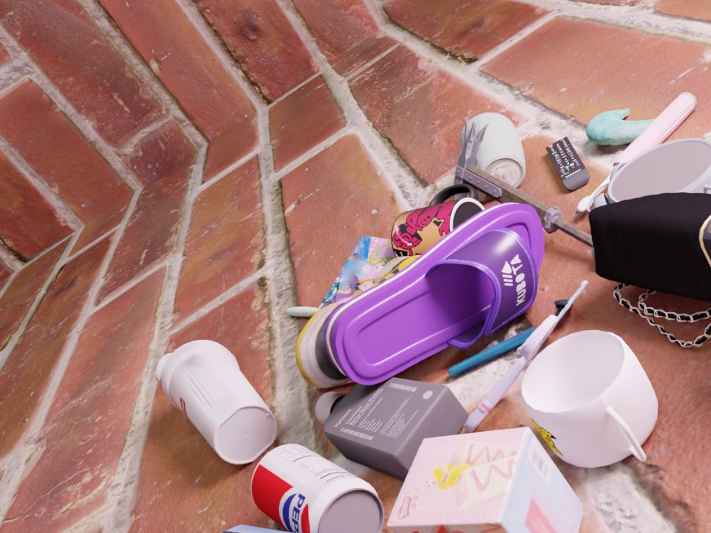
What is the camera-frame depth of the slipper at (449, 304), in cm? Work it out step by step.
Opposite edges: (340, 370), (543, 229)
Physical span across the view ≈ 24.4 cm
Span in pixels = √((543 − 340)² + (370 − 229)²) = 247 px
Focal length ≈ 750 px
Depth = focal length × physical span / span in pixels = 750 × 24.4 / 247 = 74.1 cm
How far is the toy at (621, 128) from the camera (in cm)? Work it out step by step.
Opposite edges: (585, 129), (653, 120)
Physical span across the view ≈ 8.8 cm
Span in pixels = √((653 − 585)² + (129 − 120)²) = 69 px
Depth = focal length × physical span / span in pixels = 750 × 8.8 / 69 = 95.7 cm
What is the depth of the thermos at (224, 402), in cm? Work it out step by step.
Opposite edges: (178, 347), (257, 458)
Physical span across the view ≈ 16.5 cm
Span in pixels = √((257 − 178)² + (458 − 347)²) = 136 px
Depth = focal length × physical span / span in pixels = 750 × 16.5 / 136 = 91.0 cm
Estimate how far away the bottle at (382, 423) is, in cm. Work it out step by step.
Opposite edges: (315, 414), (468, 414)
Physical span across the view ≈ 14.9 cm
Span in pixels = 468 − 315 = 153 px
Depth = focal length × physical span / span in pixels = 750 × 14.9 / 153 = 73.0 cm
